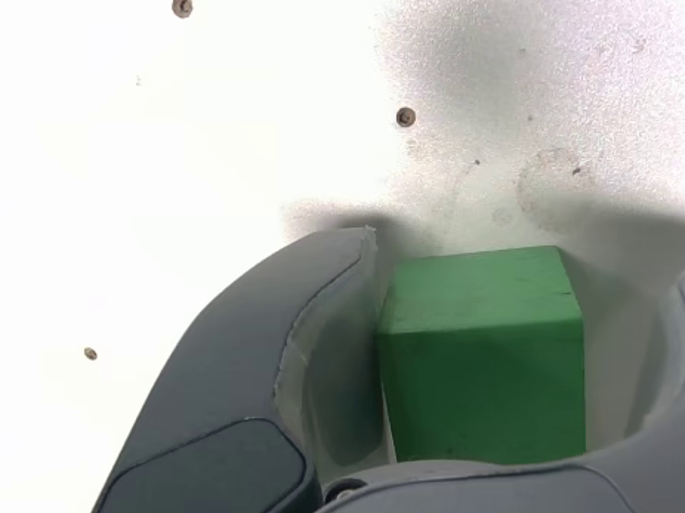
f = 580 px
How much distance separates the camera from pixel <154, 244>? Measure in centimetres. It's about 16.5 centimeters away.
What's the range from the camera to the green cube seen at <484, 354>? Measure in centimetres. About 11.0 centimeters.
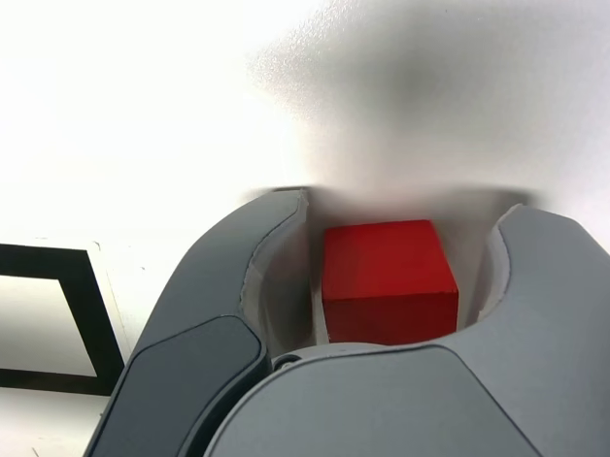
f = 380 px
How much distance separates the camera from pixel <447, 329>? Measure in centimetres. It's about 11.6 centimeters away.
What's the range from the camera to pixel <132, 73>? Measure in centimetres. About 11.9 centimeters.
